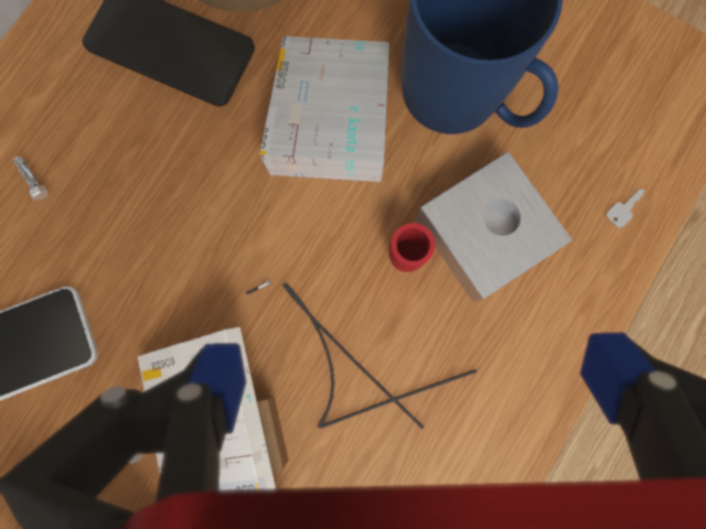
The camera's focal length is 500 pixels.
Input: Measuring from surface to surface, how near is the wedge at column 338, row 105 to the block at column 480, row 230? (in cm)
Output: 4.4
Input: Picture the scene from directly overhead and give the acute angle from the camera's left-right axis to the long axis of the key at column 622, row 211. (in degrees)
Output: 44
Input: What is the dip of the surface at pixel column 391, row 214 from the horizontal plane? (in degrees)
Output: 0
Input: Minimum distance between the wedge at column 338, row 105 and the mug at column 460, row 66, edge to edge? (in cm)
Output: 1.2
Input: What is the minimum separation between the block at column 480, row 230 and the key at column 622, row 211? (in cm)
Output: 5.3
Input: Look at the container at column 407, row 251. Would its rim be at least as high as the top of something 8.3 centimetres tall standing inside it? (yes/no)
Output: No.
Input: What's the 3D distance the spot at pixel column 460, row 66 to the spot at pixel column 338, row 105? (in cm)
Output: 12.3
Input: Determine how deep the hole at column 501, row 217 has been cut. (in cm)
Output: 1.6
